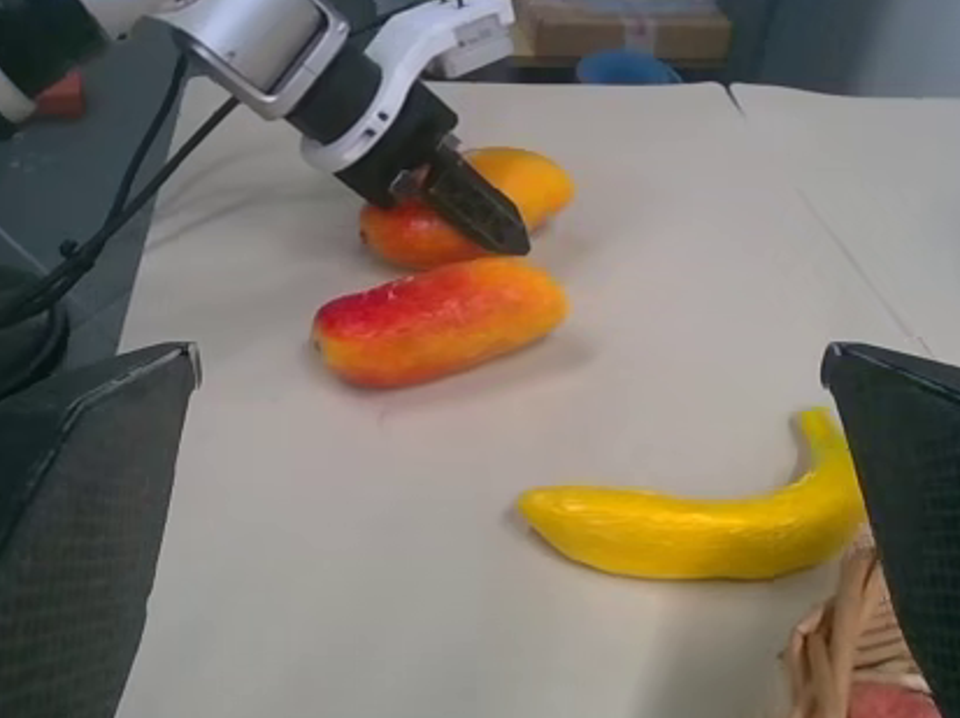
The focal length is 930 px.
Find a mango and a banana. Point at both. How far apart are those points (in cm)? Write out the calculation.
Mango: at (442, 321), depth ≈ 39.0 cm
Banana: at (633, 533), depth ≈ 32.7 cm
Gap across the image ≈ 10.0 cm
Depth gap = 39.0 − 32.7 = 6.3 cm
Distance = √(gap across the image² + depth gap²) = √(10.0² + 6.3²) = 11.8 cm
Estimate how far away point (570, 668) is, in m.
0.306
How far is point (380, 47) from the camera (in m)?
0.424
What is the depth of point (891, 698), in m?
0.239
